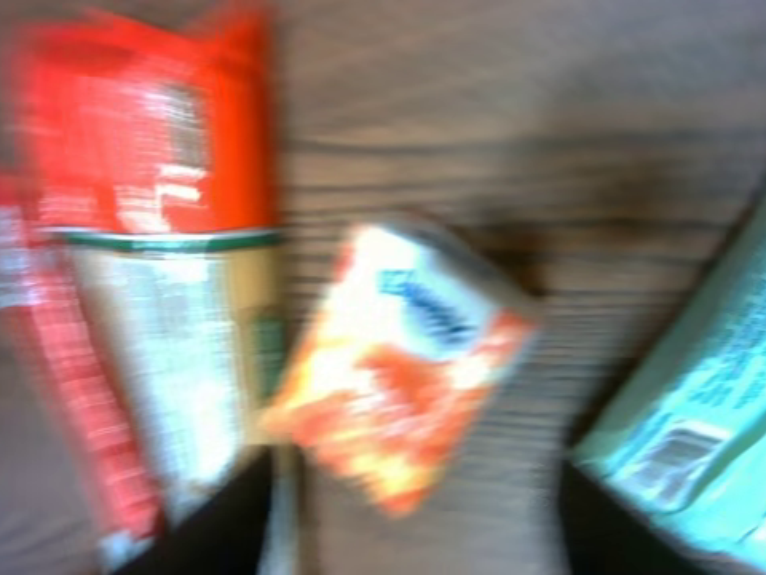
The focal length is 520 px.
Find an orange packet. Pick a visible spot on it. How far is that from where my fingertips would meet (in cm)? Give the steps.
Where the fingertips would meet: pixel (413, 475), depth ~ 9.5 cm
Orange packet: pixel (394, 376), depth ~ 13.8 cm
Forward = object depth - fingertip depth = 13.8 - 9.5 = 4.3 cm
Right of the fingertips ~ -0.5 cm
Down from the fingertips ~ -1.1 cm
Total distance = sqrt(forward**2 + right**2 + down**2) = sqrt(4.3**2 + (-0.5)**2 + (-1.1)**2) = 4.5 cm
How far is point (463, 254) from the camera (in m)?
0.145
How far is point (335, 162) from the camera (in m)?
0.159
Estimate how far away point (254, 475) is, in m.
0.087
